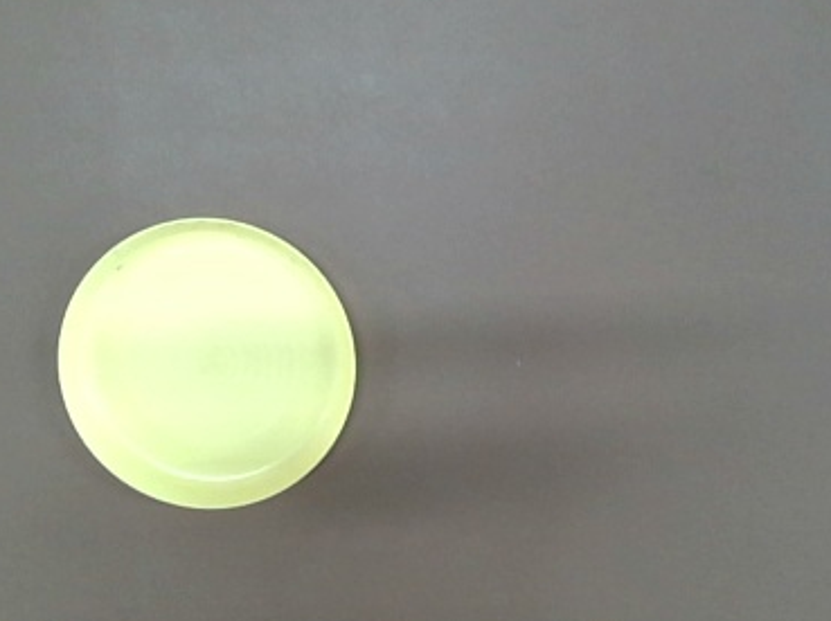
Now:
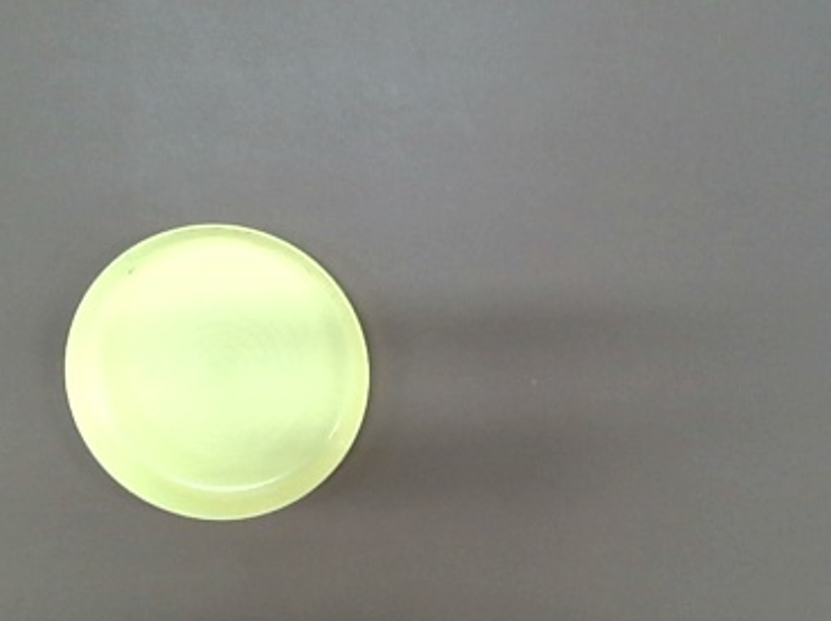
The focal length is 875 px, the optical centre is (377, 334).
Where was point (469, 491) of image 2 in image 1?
[460, 474]
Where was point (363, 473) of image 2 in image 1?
[355, 459]
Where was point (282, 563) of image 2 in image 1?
[278, 552]
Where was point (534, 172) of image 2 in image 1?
[511, 156]
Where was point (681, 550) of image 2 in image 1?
[673, 526]
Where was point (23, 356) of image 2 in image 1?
[17, 354]
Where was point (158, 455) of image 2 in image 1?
[152, 448]
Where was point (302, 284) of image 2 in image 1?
[288, 274]
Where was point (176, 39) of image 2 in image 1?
[157, 39]
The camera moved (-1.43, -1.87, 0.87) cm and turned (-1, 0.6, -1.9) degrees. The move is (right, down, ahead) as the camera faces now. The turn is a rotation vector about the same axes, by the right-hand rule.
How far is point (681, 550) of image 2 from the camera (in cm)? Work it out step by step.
In image 1: (673, 526)
Lens distortion: small
Without the rotation = (673, 526) rotated by (1, -0.6, 1.9) degrees = (656, 519)
Parallax in y = 519 - 550 = -31 px
Pixels from centre = 519 - 334 = 185 px
Depth = (focal length * move down - pixels from centre * move ahead) / parallax = (875 * (-1.87) - 185 * 0.87) / (-31) = (-1636.25 - 160.95) / (-31) = -1797.2 / (-31) = 58.0 cm
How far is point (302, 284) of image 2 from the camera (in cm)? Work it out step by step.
In image 1: (288, 274)
Lens distortion: small
Without the rotation = (288, 274) rotated by (1, -0.6, 1.9) degrees = (281, 255)
Parallax in y = 255 - 284 = -29 px
Pixels from centre = 255 - 334 = -79 px
Depth = (focal length * move down - pixels from centre * move ahead) / parallax = (875 * (-1.87) - (-79) * 0.87) / (-29) = (-1636.25 - (-68.73)) / (-29) = -1567.52 / (-29) = 54.1 cm
